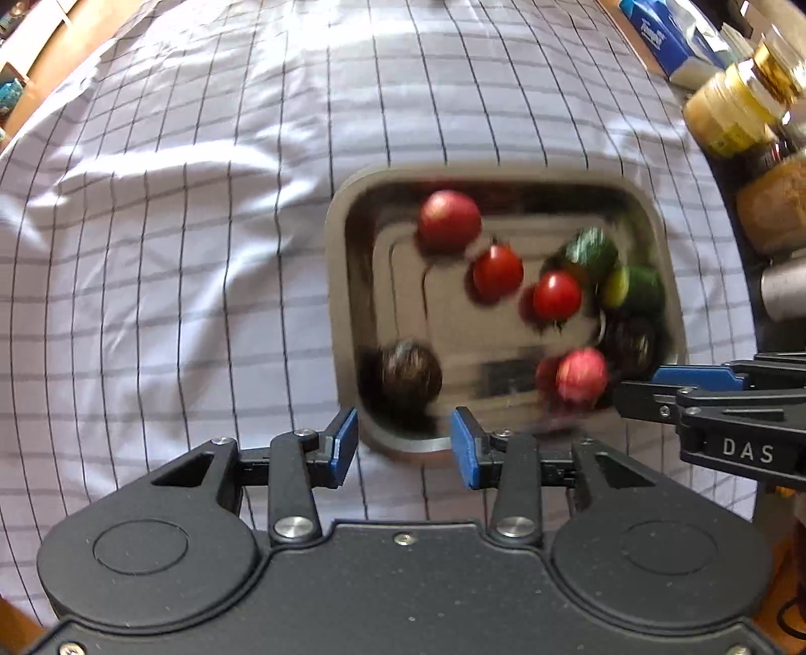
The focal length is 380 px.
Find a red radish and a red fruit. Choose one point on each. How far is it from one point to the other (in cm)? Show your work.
Red radish: pixel (583, 369), depth ~ 22.4 cm
Red fruit: pixel (449, 223), depth ~ 22.7 cm
Difference in the image plane ~ 12.7 cm
Depth difference = 22.7 - 22.4 = 0.3 cm
Straight-line distance = sqrt(difference in the image plane**2 + depth difference**2) = sqrt(12.7**2 + 0.3**2) = 12.7 cm
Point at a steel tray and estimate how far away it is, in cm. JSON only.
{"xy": [390, 294], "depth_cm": 25.2}
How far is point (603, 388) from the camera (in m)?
0.226
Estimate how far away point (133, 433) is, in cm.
22.4
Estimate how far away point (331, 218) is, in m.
0.223
